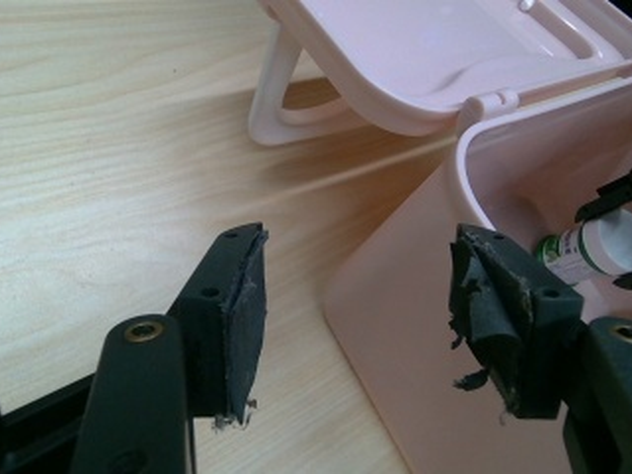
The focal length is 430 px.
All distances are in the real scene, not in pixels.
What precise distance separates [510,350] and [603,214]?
0.740ft

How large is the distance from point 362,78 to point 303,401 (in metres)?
0.149

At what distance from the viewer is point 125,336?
6.6cm

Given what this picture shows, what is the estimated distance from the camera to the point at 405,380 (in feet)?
0.598

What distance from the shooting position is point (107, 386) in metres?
0.057

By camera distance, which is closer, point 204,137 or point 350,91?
point 350,91

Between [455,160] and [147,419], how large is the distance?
0.351 ft

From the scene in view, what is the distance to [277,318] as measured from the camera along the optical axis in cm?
21.9

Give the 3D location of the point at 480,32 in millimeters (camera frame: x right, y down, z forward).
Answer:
(94, -116, 241)

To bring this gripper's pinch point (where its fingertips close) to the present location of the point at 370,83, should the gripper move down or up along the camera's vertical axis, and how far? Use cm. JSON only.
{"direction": "up", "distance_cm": 5.8}

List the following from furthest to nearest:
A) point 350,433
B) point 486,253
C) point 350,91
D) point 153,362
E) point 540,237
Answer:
1. point 540,237
2. point 350,433
3. point 350,91
4. point 486,253
5. point 153,362

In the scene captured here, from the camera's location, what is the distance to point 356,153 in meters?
0.289

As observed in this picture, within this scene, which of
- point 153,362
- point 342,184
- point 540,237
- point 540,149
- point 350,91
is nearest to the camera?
point 153,362

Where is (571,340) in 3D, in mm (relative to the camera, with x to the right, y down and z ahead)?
(44, 18, 72)

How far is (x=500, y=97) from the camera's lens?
14.4 cm

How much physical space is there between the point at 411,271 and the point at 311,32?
0.094 meters

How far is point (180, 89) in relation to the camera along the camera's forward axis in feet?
0.854

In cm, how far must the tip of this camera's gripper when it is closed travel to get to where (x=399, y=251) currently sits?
5.1

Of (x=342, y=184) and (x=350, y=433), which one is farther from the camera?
(x=342, y=184)

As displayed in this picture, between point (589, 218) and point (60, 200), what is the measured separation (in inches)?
11.56

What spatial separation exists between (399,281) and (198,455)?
0.368 feet

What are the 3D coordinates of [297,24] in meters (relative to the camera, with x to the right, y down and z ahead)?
(-0.007, -0.079, 0.160)

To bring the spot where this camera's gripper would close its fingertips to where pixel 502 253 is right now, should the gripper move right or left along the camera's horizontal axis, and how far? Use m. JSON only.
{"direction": "right", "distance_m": 0.027}

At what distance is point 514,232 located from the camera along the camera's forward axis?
1.004ft

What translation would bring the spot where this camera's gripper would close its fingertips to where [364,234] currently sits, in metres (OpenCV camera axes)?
(0.018, -0.009, 0.148)

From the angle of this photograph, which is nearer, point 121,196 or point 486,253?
point 486,253

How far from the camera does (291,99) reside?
11.35 inches
